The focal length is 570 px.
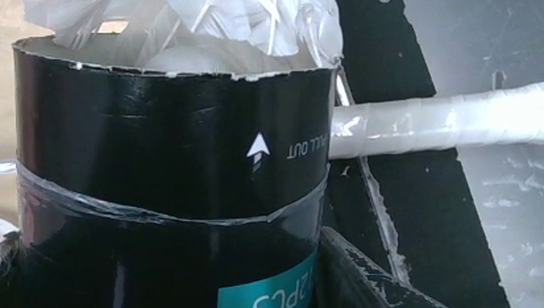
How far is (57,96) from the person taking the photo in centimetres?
8.9

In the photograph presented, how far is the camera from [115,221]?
0.092 m

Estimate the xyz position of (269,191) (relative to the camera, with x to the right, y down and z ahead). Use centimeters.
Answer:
(-0.1, 0.6, 9.7)

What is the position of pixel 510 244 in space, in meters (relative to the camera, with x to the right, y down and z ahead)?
(0.119, 0.046, 0.299)

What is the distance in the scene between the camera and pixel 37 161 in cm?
9.6

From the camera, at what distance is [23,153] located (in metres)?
0.100

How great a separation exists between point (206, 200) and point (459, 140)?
0.220 m

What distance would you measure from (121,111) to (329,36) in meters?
0.046

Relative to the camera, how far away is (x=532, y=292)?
0.296 m

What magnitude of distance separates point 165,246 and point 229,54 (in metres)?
0.035

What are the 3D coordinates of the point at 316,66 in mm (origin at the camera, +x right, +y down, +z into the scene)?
(8, -16, 108)

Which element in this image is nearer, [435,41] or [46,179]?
[46,179]

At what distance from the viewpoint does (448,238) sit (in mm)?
299

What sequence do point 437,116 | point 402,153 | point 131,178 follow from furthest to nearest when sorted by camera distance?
point 402,153, point 437,116, point 131,178

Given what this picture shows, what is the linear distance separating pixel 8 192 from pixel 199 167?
0.817 ft

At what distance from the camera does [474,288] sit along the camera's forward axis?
29.5 centimetres

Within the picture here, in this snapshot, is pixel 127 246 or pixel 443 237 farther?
pixel 443 237

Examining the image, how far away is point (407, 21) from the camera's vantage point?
0.317 metres

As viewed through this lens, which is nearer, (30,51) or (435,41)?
(30,51)

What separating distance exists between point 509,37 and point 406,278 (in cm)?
14.1

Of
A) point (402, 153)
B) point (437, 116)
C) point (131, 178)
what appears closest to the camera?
point (131, 178)

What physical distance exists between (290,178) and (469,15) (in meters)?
0.254

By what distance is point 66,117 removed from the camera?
9.0cm
